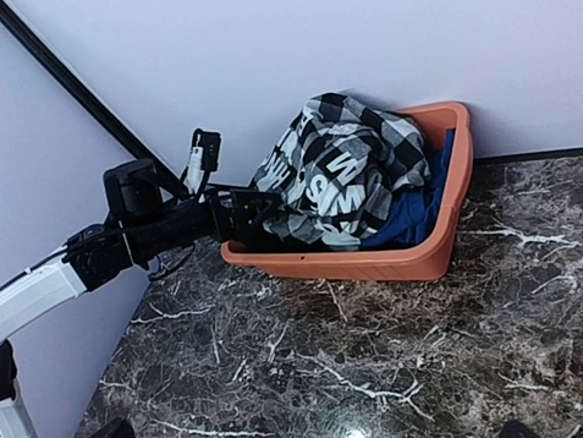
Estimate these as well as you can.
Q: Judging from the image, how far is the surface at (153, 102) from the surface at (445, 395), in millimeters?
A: approx 789 mm
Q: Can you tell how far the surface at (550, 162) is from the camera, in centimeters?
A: 52.7 cm or so.
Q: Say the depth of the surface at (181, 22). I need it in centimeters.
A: Approximately 64.9 cm.
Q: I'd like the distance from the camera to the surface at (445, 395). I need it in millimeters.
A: Somewhere near 420 mm.
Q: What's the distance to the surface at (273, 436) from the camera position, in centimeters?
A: It's 51.4 cm away.
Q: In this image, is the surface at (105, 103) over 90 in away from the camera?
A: Nope
